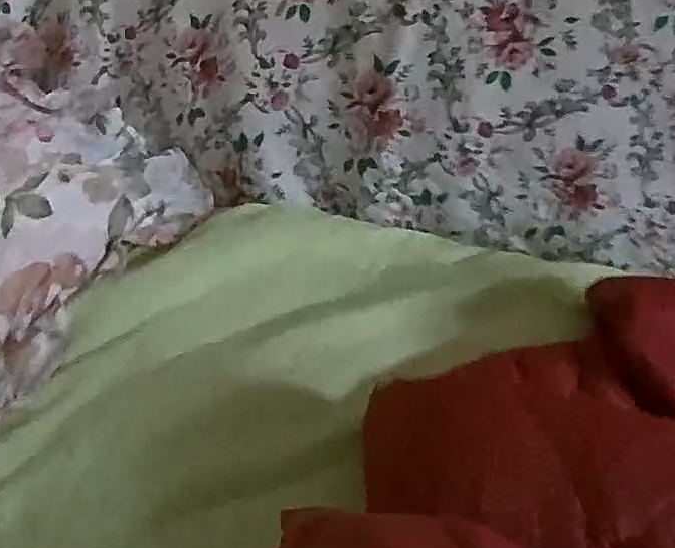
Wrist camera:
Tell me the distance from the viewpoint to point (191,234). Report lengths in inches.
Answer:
18.0
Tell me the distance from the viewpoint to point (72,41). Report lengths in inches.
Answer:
18.5
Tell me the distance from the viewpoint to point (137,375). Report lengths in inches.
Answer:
14.9
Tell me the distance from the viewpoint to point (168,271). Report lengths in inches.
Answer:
16.8
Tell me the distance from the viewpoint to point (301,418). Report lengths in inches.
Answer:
13.9
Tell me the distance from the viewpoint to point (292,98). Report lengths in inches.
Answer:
17.6
